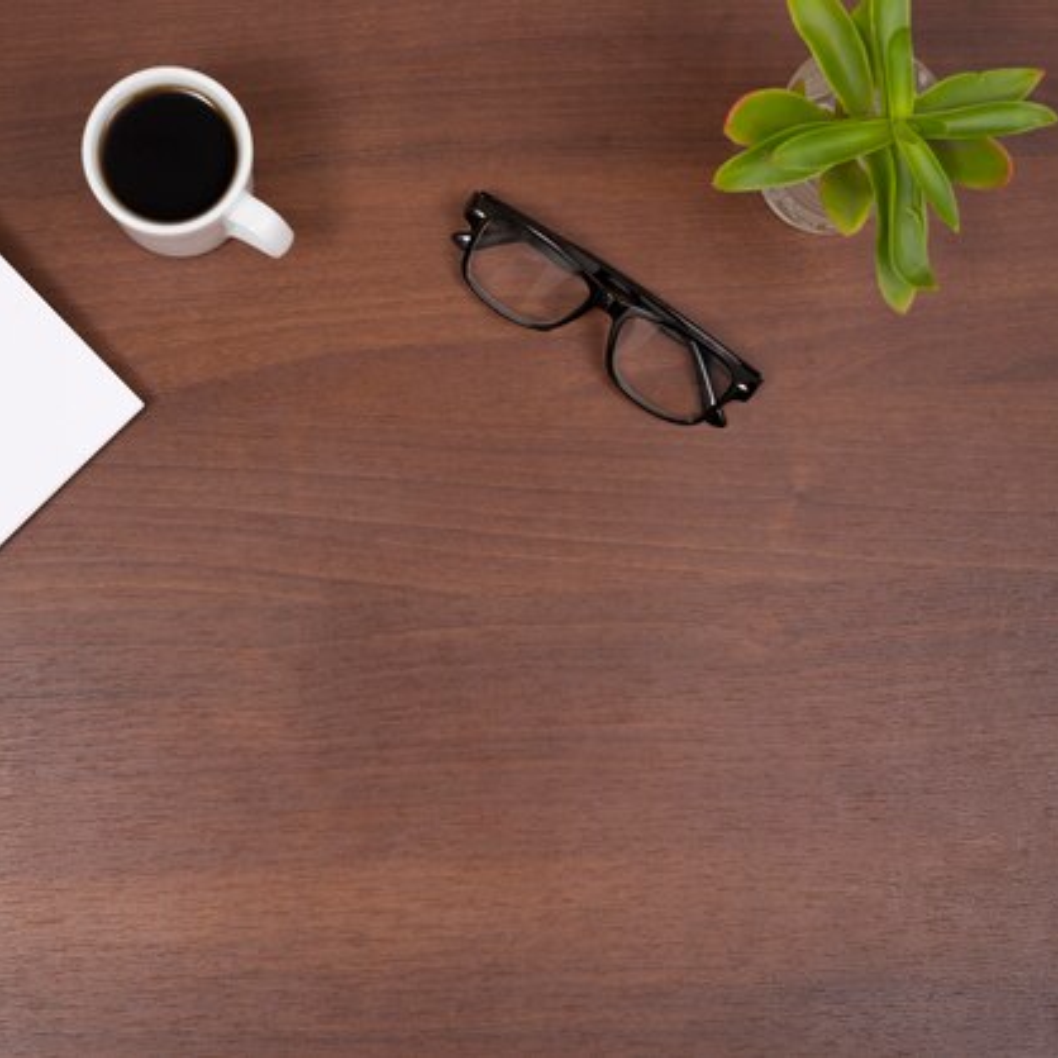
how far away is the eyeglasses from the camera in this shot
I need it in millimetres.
By my estimate, the eyeglasses are 743mm from the camera.
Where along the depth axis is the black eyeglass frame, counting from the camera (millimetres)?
Along the camera's viewing axis, the black eyeglass frame is 744mm out.
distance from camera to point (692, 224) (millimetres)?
From the viewpoint of this photo, point (692, 224) is 752mm away.
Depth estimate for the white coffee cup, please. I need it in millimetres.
The white coffee cup is at a depth of 701mm.
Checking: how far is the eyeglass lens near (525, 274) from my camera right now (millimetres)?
The distance between the lens and the eyeglass lens near (525, 274) is 750mm.
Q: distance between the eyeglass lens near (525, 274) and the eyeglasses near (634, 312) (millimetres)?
The eyeglass lens near (525, 274) and the eyeglasses near (634, 312) are 47mm apart.
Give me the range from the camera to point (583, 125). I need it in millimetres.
From the viewpoint of this photo, point (583, 125) is 753mm away.
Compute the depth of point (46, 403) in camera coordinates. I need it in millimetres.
Seen from the camera, point (46, 403) lies at a depth of 735mm.
